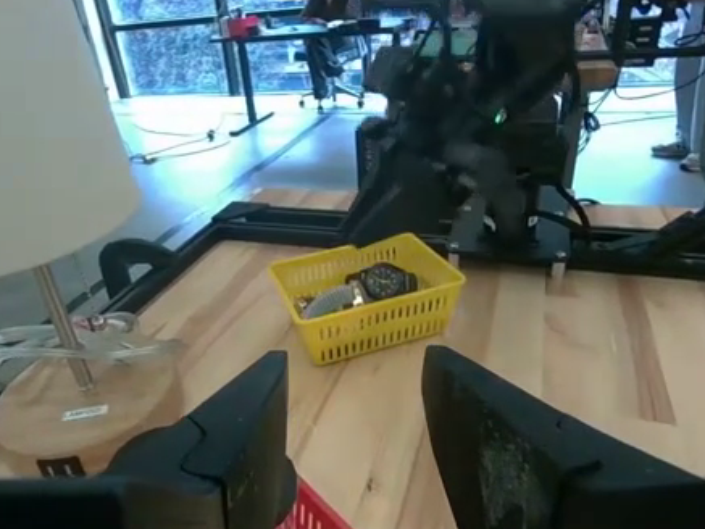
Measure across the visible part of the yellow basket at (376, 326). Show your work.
Actual size ≈ 16.1 cm
Edge pixels: (290, 316), (457, 270)
Apparent size = √((457 - 290)² + (316 - 270)²) = 173 px
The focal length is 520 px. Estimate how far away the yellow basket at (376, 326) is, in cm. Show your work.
Depth = focal length · actual size / apparent size = 520 · 16.1 / 173 = 48.4 cm
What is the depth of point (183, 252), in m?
0.641
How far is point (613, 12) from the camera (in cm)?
168.5
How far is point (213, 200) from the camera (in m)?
3.133
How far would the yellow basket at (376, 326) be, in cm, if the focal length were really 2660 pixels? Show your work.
Depth = focal length · actual size / apparent size = 2660 · 16.1 / 173 = 247.5 cm
